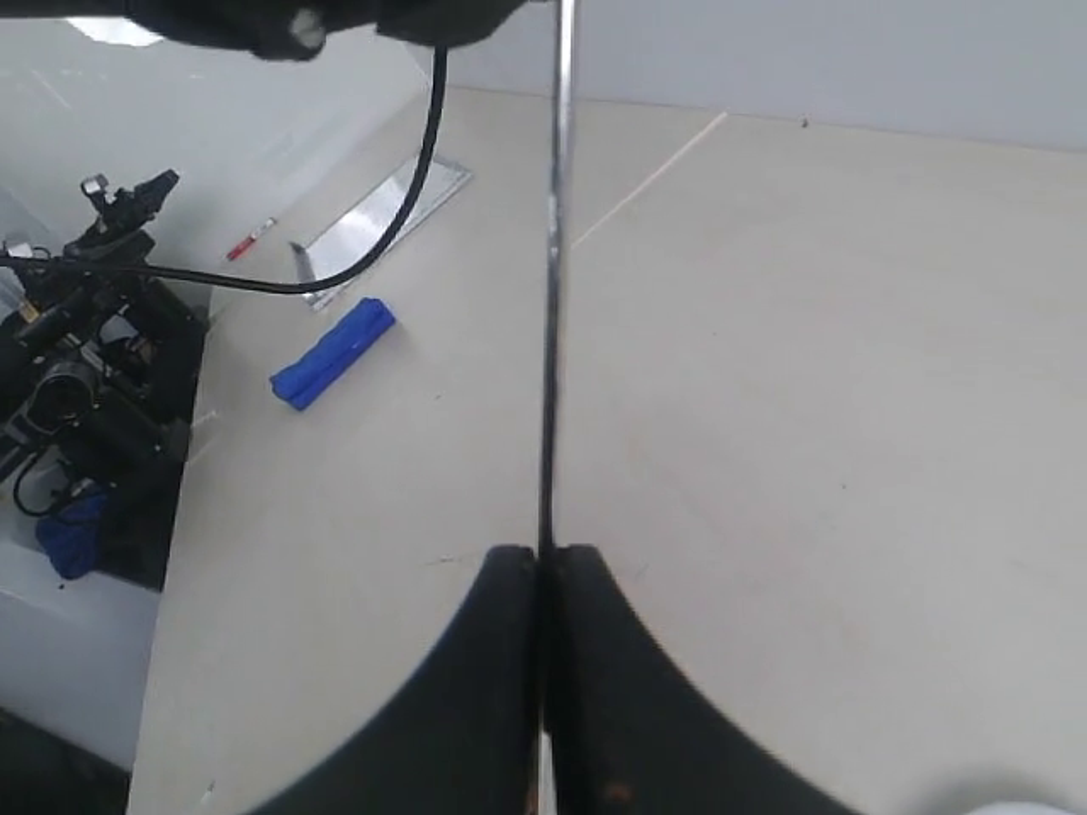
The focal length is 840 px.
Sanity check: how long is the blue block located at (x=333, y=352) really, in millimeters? 149
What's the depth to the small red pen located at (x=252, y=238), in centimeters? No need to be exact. 190
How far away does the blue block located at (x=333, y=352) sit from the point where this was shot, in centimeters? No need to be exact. 89
